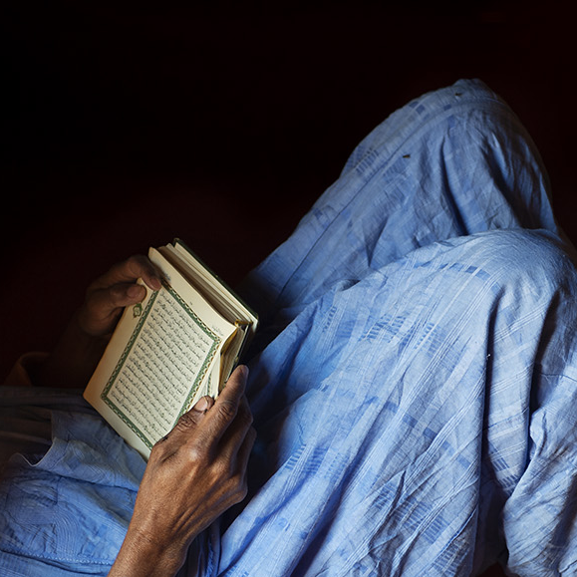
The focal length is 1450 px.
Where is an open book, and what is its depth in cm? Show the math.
Pixel: (167, 349)
Edge pixels: (123, 436), (210, 273)
Span in pixels = √((210 − 123)² + (436 − 273)²) = 185 px
Physical span ≈ 18.0 cm
Depth = focal length × physical span / span in pixels = 1450 × 18.0 / 185 = 141.1 cm
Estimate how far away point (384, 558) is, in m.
1.286
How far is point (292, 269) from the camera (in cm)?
149.3
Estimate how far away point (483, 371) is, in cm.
123.5
